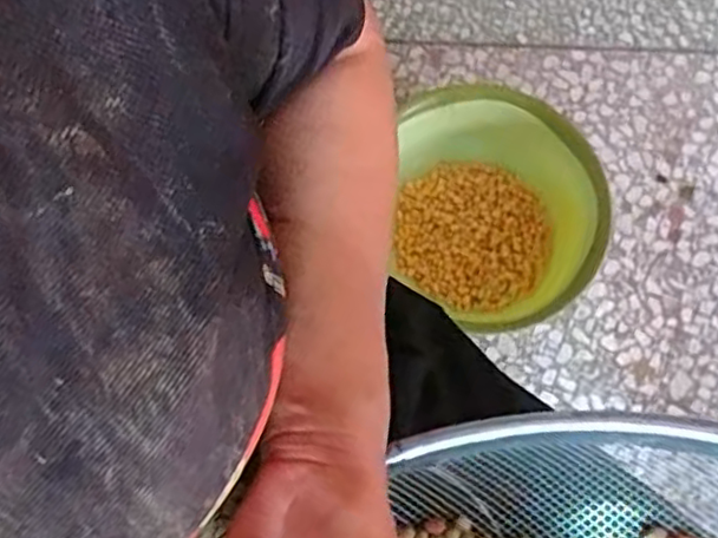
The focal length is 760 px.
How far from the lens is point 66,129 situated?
215 millimetres

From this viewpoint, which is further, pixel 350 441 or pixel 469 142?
pixel 469 142

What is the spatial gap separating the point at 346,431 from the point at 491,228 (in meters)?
0.573

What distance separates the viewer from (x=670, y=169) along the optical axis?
887mm

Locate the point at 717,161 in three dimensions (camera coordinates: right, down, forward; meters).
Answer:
(0.422, -0.127, 0.896)

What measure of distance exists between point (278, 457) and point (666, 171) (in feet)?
2.360

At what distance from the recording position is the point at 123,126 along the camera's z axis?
232mm

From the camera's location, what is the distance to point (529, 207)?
0.852 meters

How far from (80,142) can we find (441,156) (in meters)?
0.686

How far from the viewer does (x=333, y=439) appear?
0.305 m

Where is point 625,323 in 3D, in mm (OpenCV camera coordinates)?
(298, 61, 850)

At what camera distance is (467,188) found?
0.867m

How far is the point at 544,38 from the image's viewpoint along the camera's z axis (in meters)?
0.934

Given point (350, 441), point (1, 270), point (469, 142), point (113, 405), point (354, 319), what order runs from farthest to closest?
point (469, 142)
point (354, 319)
point (350, 441)
point (113, 405)
point (1, 270)

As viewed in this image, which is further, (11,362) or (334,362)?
(334,362)

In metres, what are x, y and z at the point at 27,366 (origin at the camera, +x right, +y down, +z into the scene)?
(-0.096, 0.028, 0.220)

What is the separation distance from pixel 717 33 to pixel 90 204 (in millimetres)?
927

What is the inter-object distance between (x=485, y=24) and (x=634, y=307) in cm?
38.8

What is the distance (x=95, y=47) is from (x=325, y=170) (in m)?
0.151

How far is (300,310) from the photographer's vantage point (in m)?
0.335

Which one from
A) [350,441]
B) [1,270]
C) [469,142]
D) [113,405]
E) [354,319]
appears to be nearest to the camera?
[1,270]

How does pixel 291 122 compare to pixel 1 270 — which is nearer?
pixel 1 270

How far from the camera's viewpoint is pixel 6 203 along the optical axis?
203 millimetres
